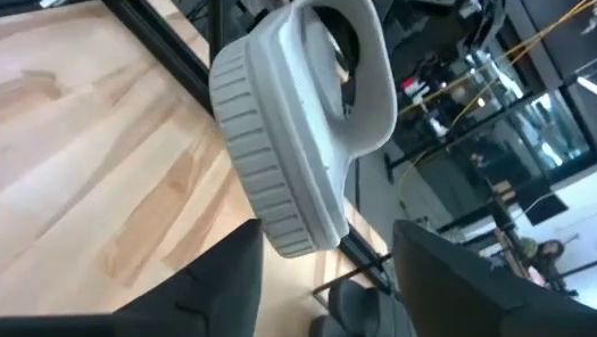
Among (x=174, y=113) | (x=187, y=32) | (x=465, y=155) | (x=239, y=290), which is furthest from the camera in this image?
(x=465, y=155)

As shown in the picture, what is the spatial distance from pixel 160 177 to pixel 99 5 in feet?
0.914

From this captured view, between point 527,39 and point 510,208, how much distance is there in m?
1.822

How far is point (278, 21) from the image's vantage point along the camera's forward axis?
125 millimetres

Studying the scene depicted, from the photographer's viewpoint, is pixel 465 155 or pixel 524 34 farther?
pixel 465 155

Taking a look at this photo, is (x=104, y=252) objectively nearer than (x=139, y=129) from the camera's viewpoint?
Yes

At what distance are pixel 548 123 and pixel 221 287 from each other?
5070 millimetres

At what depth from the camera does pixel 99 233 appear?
34.5 centimetres

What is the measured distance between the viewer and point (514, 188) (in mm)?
3990

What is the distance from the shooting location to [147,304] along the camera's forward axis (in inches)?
2.40

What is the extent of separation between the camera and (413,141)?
4.611m

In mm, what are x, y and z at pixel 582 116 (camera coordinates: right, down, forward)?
(3192, -581, 4100)

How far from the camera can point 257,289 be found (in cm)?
9.5

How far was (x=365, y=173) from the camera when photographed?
13.255 ft

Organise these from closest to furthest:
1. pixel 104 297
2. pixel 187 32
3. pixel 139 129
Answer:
1. pixel 104 297
2. pixel 139 129
3. pixel 187 32

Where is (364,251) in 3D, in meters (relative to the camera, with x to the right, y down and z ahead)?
(0.134, 0.168, 0.756)

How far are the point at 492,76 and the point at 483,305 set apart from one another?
4728 millimetres

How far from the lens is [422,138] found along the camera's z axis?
15.010 feet

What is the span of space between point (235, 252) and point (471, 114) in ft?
15.640

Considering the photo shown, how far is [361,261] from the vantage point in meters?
0.731

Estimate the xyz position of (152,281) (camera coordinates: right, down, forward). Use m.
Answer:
(-0.143, 0.111, 0.363)

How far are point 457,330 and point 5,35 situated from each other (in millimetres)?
479

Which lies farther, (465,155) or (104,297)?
(465,155)
